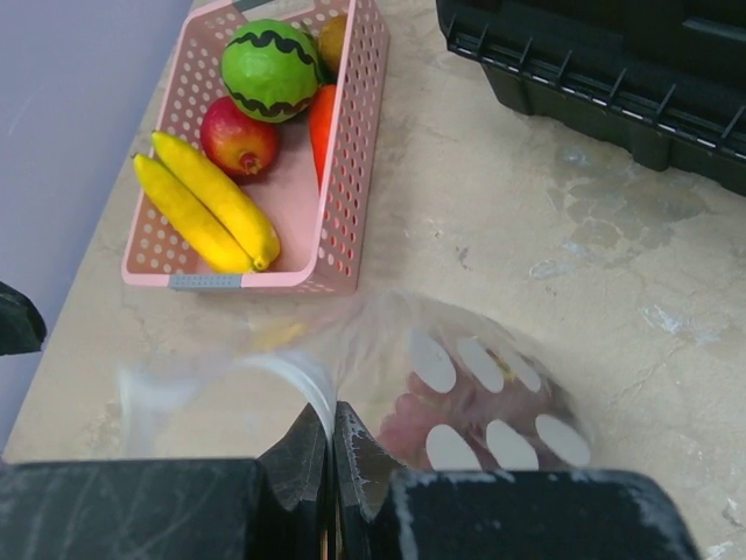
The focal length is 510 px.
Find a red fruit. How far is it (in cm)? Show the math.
Position in the image: (237, 139)
Endpoints: (202, 120), (272, 163)
Span in the image = √((272 - 202)² + (163 - 120)²) = 82 px
Real span ≈ 7.4 cm
Distance = focal length × real span / span in the image = 510 × 7.4 / 82 = 46.0 cm
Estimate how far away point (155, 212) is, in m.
0.483
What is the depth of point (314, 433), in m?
0.109
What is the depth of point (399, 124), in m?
0.460
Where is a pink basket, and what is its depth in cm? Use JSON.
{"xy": [319, 222], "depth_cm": 36.8}
